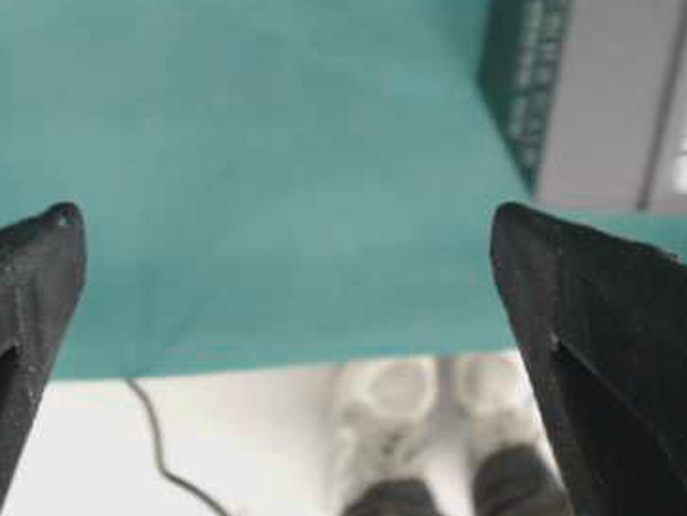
The surface at (370,307) and the surface at (368,6): distance? Measure in inches.

~5.0 in

how far away is the surface at (318,355) from the camera in this shot
Measure in inches.

I'd estimate 19.7 in.

Along the viewing direction, how far away is the surface at (206,46)? Measure in inches.

It's about 16.7 in away.

Tell me the distance from the camera to the surface at (370,307). Measure in inches.

It's roughly 19.3 in from the lens.

